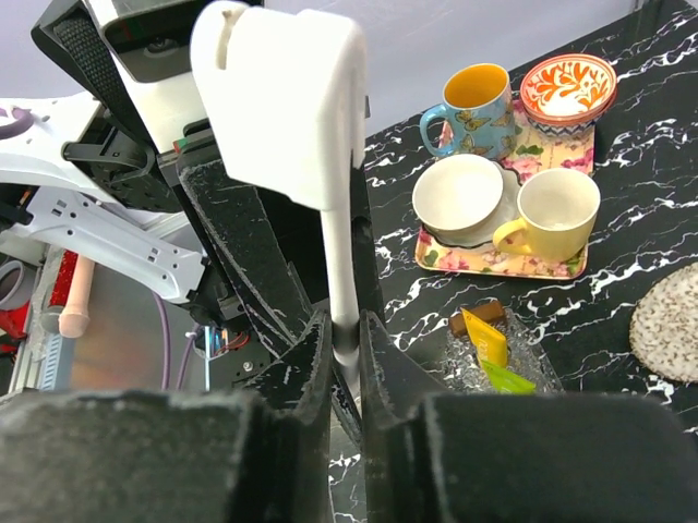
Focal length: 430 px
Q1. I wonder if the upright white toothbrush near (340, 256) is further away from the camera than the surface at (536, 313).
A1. no

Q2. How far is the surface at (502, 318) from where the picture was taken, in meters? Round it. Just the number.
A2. 0.45

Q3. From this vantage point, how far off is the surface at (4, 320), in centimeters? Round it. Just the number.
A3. 90

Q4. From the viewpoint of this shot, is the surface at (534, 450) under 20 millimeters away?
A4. no

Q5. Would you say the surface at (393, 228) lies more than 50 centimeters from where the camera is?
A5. yes

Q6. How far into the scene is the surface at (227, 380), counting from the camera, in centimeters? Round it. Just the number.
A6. 63

